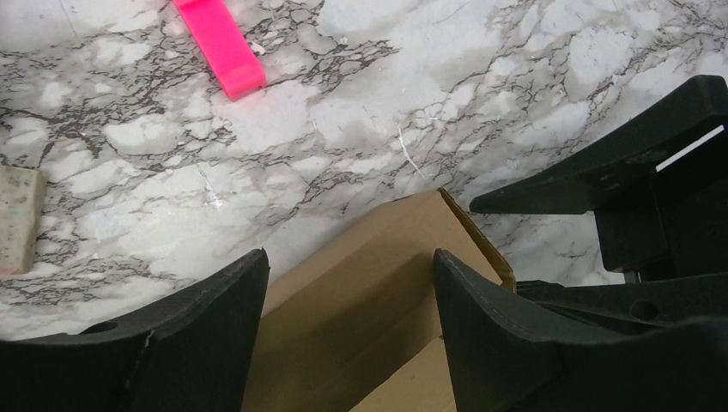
To tow the pink eraser at (236, 66) over to the small beige speckled bar at (21, 180), which way should the robot drag it, right or left?
Left.
If x-coordinates increased from the right edge toward the left edge, would the small beige speckled bar at (21, 180) have a lower x-coordinate than the pink eraser at (236, 66)?
No.
